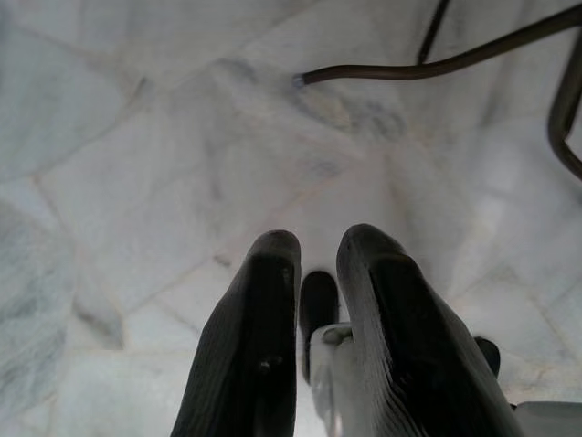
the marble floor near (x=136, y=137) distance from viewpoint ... 29.0 inches
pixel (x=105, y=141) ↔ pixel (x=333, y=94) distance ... 18.3 inches
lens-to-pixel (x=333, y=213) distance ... 27.4 inches
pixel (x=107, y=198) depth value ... 28.0 inches
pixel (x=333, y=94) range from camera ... 29.3 inches
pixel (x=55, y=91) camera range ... 31.8 inches
